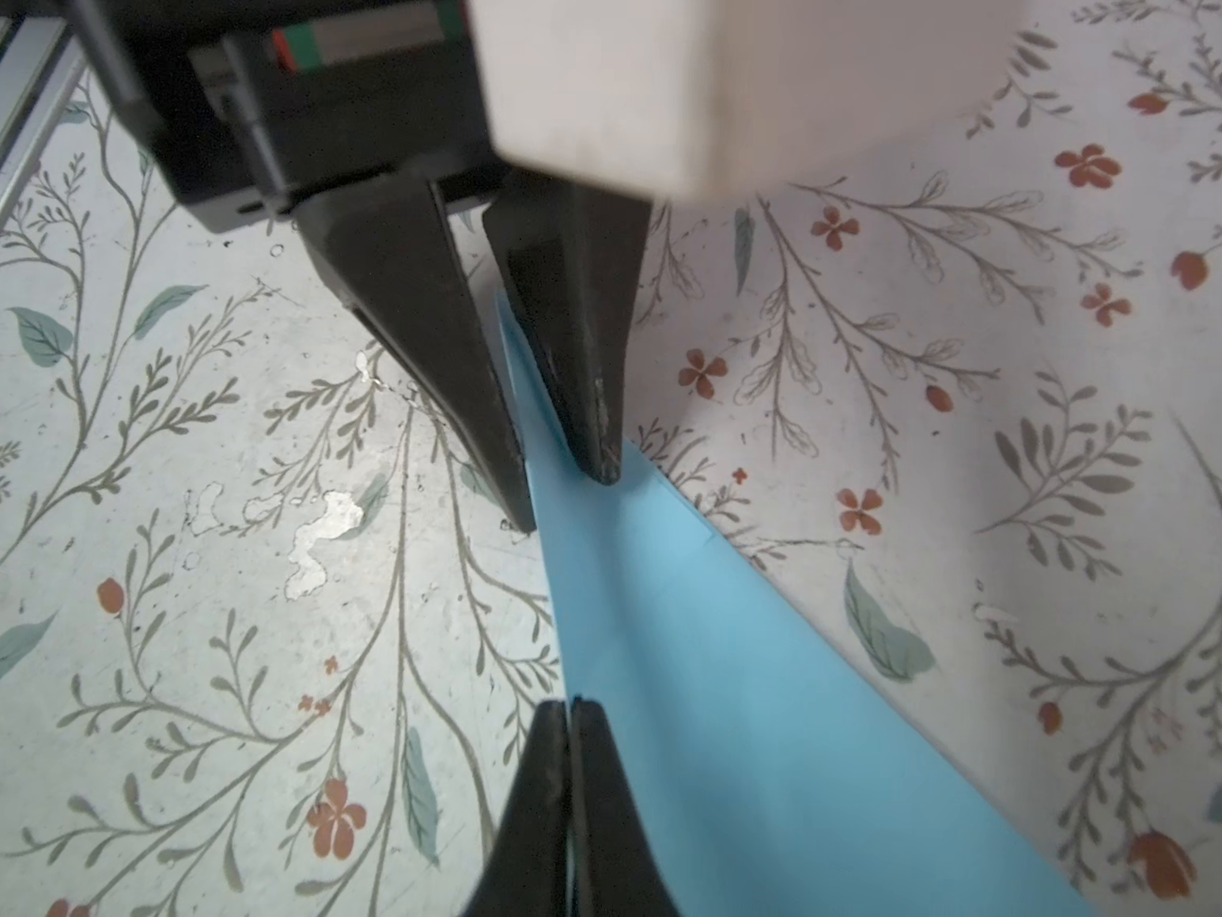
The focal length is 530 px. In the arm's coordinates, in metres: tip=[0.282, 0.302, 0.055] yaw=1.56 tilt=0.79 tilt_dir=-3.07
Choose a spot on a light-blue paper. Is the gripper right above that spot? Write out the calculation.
Light-blue paper: at (805, 809)
Where the gripper would land: (581, 698)
Error right in the image ≈ 0.050 m
Error up in the image ≈ -0.019 m
Image right, in the arm's axes = (cos(yaw), sin(yaw)) = (cos(1.56), sin(1.56)) = (0.011, 1.000)
Image up, in the arm's axes = (-sin(yaw), cos(yaw)) = (-1.000, 0.011)
Move = error right × image right + error up × image up = 0.050 × (0.011, 1.000) + (-0.019) × (-1.000, 0.011) = (0.020, 0.050) m
Goal = tip + move = (0.282, 0.302) + (0.020, 0.050) = (0.302, 0.352) m
Distance to move = √(0.020² + 0.050²) = 0.054 m
Lined up (within 0.02 m)? 0.054 ≥ 0.02, so no
